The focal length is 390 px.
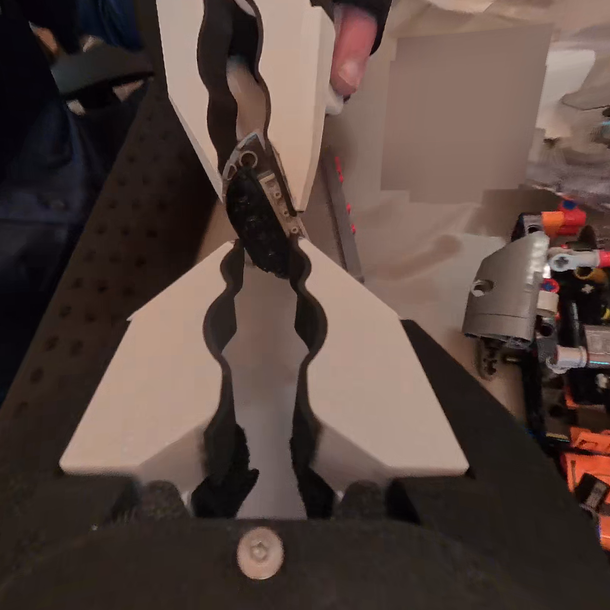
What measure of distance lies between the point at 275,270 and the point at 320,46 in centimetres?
7.8

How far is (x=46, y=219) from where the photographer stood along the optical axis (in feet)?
0.99

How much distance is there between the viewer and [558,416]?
0.550ft

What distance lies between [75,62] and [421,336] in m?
0.72

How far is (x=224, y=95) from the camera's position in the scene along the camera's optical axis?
0.15m

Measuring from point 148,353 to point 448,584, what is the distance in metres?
0.06

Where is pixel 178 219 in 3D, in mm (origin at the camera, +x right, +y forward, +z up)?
(-90, 260, 61)

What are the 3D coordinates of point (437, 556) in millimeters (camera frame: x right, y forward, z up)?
(16, 54, -31)

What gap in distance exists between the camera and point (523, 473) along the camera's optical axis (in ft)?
0.23

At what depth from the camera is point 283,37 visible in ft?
0.41

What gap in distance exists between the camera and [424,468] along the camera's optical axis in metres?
0.07

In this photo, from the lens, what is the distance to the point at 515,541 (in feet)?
0.20

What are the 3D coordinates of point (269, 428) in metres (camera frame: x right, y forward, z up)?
(-0.022, 0.214, -0.064)

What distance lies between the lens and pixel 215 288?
0.333 feet

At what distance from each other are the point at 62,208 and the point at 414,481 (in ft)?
1.16

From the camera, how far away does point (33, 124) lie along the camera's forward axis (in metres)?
0.31
